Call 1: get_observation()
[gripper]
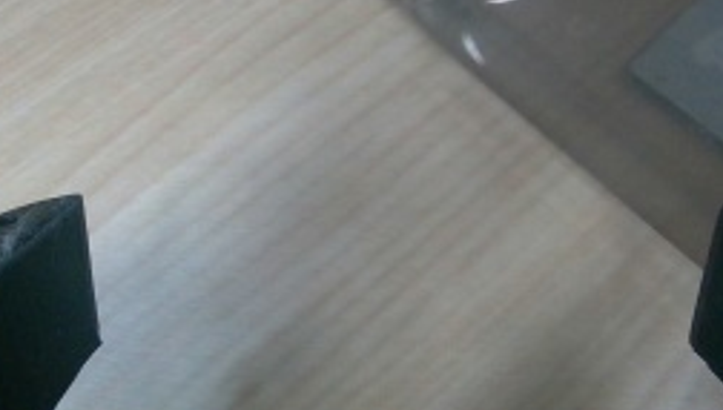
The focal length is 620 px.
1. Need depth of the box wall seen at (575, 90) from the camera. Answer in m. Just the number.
0.144
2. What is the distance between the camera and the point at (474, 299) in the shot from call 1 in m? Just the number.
0.128
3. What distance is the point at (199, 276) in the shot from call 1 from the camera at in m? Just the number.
0.132
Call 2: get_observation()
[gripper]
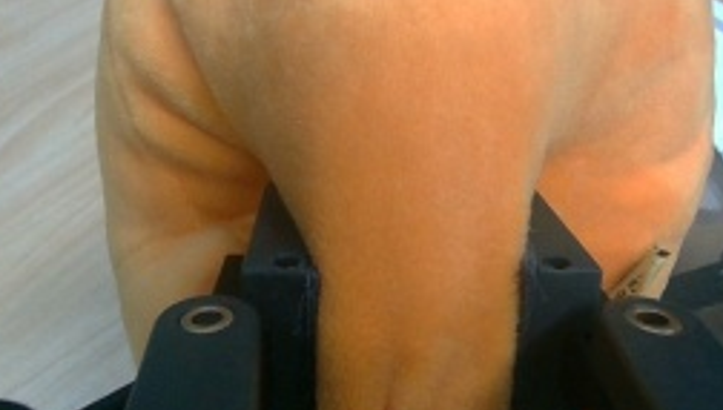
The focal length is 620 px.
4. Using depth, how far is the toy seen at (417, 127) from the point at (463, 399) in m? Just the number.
0.037
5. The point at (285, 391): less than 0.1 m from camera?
yes
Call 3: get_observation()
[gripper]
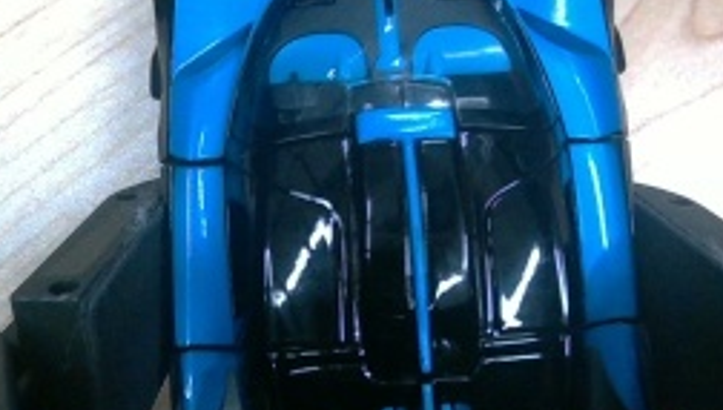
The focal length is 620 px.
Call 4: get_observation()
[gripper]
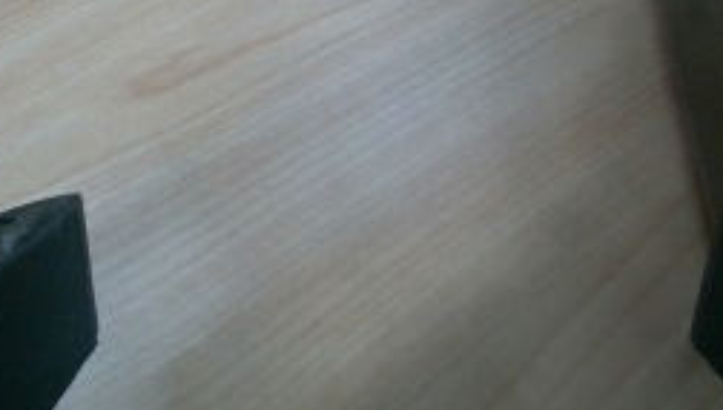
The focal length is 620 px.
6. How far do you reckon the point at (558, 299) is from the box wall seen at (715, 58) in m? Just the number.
0.085
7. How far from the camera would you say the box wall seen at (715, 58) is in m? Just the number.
0.168
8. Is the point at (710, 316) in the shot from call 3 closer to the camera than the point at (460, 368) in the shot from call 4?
yes
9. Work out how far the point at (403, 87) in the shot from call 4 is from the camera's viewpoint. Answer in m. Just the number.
0.153
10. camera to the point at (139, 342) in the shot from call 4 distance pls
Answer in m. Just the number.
0.122
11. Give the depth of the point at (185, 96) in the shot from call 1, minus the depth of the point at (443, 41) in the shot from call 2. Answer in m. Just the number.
0.072
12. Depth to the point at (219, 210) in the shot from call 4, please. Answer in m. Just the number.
0.135
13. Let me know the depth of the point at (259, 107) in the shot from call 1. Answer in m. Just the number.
0.146
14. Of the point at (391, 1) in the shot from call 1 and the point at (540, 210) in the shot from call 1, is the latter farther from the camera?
no
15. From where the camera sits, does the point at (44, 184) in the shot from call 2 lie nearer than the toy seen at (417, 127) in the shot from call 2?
no
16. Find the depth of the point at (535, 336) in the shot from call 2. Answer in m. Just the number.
0.082
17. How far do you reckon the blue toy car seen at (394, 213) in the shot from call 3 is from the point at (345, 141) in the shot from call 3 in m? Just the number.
0.010
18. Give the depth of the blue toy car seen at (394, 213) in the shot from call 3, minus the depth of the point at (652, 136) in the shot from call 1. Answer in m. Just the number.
-0.070
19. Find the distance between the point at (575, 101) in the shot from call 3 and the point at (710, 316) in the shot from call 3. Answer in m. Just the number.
0.029
